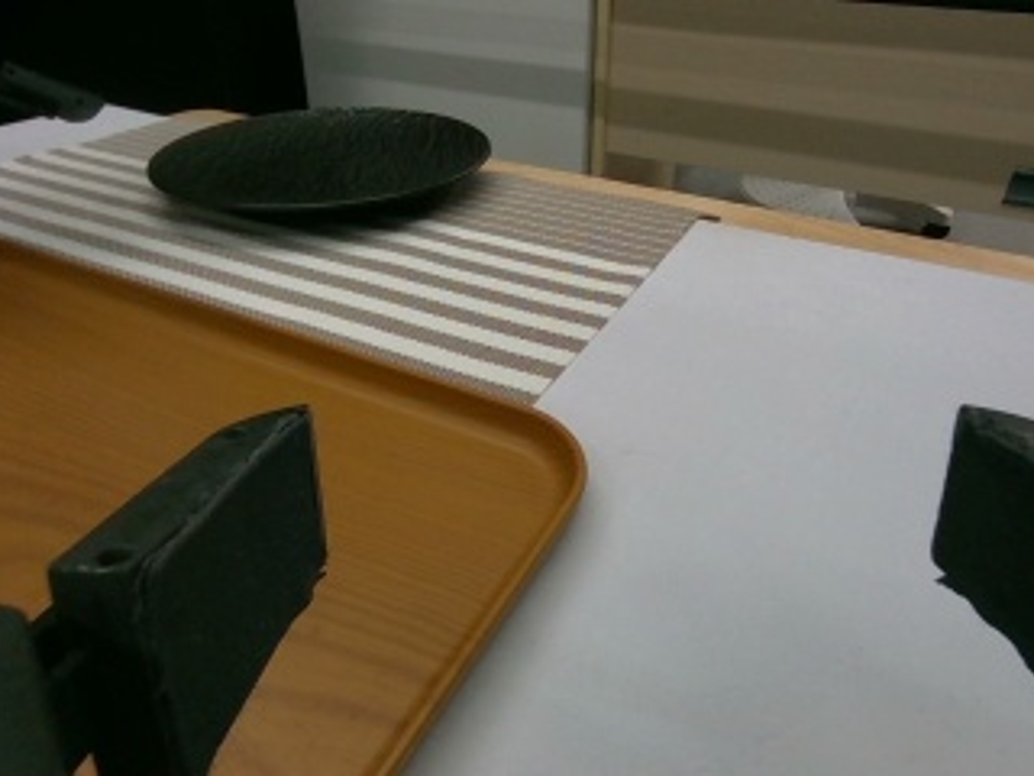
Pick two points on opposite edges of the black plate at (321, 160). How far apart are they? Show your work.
True size ≈ 20.3 cm
Edges: (150, 179), (487, 142)
Size in the image = √((487 − 150)² + (179 − 142)²) = 339 px
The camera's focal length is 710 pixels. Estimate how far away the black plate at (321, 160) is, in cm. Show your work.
Distance from the camera = focal length × true size ÷ size in the image = 710 × 20.3 ÷ 339 = 42.5 cm
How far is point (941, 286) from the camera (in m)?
0.356
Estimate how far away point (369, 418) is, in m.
0.252
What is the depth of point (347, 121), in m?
0.515
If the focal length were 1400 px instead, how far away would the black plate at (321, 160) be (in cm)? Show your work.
Distance from the camera = focal length × true size ÷ size in the image = 1400 × 20.3 ÷ 339 = 83.8 cm
